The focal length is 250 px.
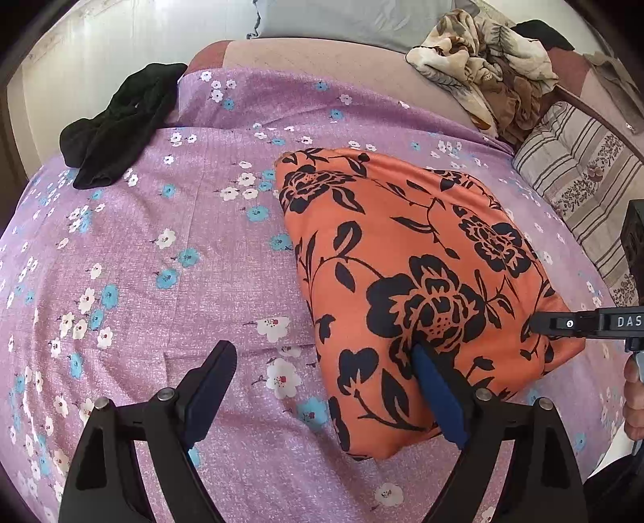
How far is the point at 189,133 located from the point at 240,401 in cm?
41.4

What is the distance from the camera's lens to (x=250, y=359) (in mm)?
152

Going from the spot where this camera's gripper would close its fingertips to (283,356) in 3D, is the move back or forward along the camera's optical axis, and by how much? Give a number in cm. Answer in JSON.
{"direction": "forward", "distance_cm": 2.6}

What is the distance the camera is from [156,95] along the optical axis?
0.313m

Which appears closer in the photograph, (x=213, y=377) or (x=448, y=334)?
(x=213, y=377)

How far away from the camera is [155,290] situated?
173 millimetres

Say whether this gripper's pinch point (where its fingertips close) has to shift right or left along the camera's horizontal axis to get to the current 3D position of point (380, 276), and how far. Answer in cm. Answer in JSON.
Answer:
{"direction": "right", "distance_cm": 2.9}

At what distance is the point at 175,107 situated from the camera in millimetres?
341

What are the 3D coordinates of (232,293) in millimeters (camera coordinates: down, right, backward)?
(13, -68, -181)

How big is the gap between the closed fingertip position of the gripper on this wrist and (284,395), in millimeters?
46

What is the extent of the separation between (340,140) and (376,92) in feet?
0.494

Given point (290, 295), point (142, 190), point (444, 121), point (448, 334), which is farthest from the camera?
point (444, 121)

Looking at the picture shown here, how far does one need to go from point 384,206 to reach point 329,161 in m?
0.091

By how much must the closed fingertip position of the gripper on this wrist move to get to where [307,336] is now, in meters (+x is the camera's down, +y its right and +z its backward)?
(0.006, -0.009, -0.033)

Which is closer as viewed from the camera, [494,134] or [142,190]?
[142,190]

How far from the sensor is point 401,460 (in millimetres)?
116

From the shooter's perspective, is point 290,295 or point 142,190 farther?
point 142,190

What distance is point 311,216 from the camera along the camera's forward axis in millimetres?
162

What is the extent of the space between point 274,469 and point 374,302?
111 millimetres

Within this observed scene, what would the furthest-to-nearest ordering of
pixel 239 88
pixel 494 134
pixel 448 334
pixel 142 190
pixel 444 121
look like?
pixel 494 134, pixel 444 121, pixel 239 88, pixel 142 190, pixel 448 334

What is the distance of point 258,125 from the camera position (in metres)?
0.397

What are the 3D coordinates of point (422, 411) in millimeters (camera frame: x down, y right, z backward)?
(57, 43, -87)

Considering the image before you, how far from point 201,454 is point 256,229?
0.632 ft

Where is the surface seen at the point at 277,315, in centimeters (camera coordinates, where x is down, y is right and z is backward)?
(2.8, -3.1, -17.5)

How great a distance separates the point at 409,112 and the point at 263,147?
11.90 inches

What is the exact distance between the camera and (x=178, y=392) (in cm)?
6.8

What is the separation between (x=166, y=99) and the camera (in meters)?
0.323
